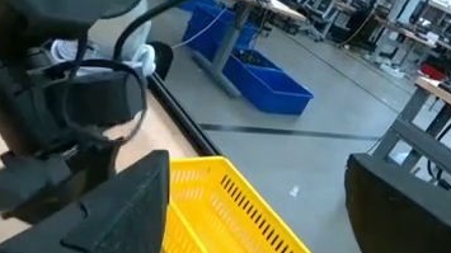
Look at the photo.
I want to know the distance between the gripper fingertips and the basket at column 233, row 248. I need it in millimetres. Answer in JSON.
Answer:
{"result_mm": 351}
